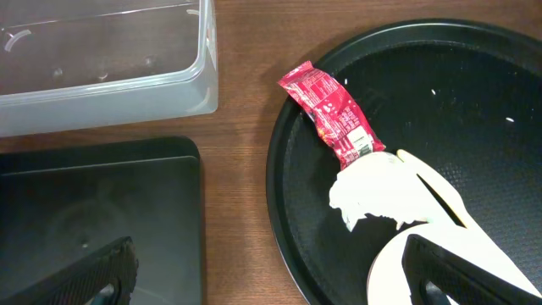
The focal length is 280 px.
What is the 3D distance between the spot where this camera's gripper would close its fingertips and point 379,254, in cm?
15.3

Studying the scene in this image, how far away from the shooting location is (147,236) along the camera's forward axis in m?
0.276

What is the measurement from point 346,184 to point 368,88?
12.3cm

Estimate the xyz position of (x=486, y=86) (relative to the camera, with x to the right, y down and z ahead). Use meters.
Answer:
(0.237, -0.073, 0.301)

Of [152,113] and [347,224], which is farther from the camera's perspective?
[152,113]

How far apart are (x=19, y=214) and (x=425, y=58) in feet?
1.577

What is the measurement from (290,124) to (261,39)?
12.8cm

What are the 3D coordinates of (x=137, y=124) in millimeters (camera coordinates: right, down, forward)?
(-155, -33, 315)

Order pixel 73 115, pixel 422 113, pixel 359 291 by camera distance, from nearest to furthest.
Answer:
pixel 359 291 → pixel 73 115 → pixel 422 113

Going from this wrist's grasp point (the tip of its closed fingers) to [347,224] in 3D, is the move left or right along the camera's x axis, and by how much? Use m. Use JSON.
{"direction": "right", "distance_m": 0.072}

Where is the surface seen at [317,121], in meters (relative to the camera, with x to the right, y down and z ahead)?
(0.045, -0.032, 0.279)

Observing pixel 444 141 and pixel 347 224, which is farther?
pixel 444 141

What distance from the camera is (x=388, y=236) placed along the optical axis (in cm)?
26.2

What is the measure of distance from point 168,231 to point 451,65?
0.360 m

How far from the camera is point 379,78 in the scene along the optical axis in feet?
1.024

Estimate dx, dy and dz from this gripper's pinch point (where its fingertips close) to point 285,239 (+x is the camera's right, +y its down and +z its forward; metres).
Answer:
(0.014, 0.046, 0.158)

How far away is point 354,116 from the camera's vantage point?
0.270 meters

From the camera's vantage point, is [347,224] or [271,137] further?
[271,137]

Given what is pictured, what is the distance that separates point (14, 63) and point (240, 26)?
29.6cm

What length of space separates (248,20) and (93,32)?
0.677 feet

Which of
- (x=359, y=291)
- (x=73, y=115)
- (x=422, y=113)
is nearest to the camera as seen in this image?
(x=359, y=291)

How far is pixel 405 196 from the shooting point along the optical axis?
246mm

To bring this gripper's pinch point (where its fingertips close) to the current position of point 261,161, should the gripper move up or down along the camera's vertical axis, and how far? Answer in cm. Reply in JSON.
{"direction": "up", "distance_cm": 2.5}

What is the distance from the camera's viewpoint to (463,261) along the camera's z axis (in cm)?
7.2

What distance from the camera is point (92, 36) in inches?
14.12

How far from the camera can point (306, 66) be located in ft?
0.946

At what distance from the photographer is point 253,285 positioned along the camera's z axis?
0.850ft
